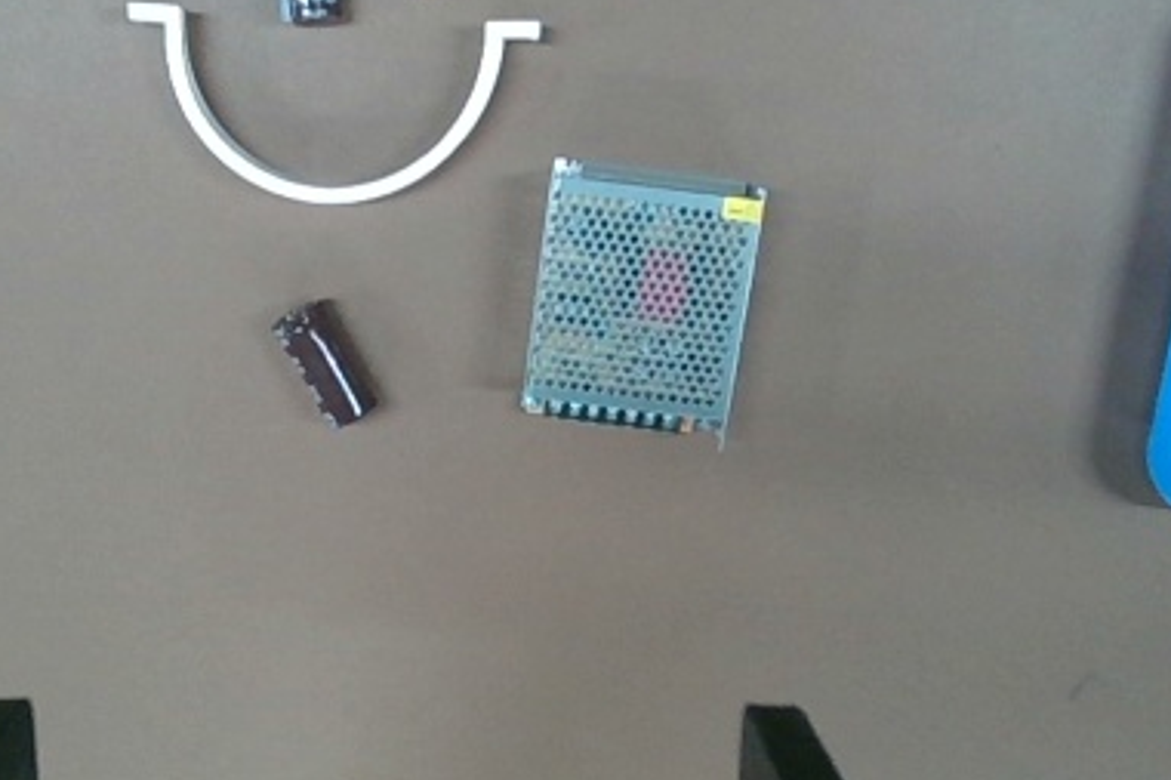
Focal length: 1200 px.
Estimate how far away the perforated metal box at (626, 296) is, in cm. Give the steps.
Physical size ≈ 10.0 cm
Edge pixels: (536, 284), (744, 312)
Apparent size = √((744 − 536)² + (312 − 284)²) = 210 px
Depth = focal length × physical size ÷ apparent size = 1200 × 10.0 ÷ 210 = 57.1 cm
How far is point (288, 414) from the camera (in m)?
0.63
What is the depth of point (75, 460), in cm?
64.1
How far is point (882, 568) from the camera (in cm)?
63.4
